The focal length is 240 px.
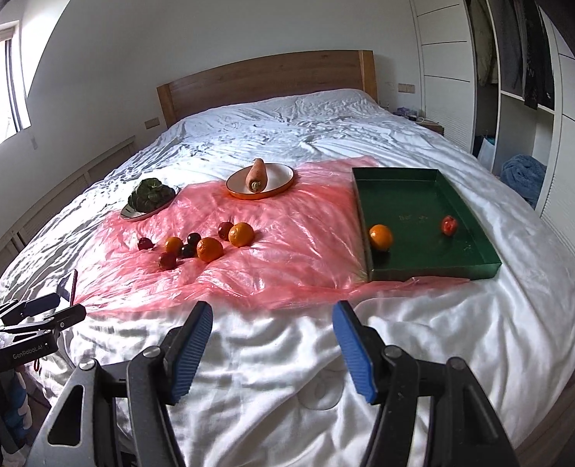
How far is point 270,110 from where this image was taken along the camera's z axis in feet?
4.657

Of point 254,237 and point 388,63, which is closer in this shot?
point 254,237

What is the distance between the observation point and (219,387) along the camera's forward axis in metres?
0.211

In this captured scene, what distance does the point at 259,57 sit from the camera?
149.9 cm

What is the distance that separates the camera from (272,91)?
5.419ft

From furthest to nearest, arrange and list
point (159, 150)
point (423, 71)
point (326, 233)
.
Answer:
point (423, 71)
point (159, 150)
point (326, 233)

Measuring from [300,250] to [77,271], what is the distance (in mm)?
535

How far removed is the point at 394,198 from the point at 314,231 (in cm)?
20.6

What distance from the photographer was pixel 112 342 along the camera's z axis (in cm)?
25.1

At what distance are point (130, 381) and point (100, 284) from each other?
43.1 cm

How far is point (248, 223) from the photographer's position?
444 mm

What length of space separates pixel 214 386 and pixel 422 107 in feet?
7.816

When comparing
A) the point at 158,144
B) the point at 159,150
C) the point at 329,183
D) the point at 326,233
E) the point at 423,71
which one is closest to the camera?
the point at 326,233

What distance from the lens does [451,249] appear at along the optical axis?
1.067ft

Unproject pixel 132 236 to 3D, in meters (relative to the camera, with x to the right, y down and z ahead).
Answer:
(-0.351, 0.004, 0.457)

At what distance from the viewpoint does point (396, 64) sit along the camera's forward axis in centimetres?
150.1

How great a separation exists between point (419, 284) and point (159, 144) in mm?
1625

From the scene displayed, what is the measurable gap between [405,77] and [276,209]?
2.041m

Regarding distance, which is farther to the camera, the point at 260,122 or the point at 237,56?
the point at 237,56

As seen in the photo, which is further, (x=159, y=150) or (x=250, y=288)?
(x=159, y=150)

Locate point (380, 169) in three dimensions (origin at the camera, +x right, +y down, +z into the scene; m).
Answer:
(0.212, -0.145, 0.501)

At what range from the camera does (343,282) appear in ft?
1.006

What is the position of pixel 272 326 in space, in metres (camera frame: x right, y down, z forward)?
(-0.017, 0.108, 0.262)
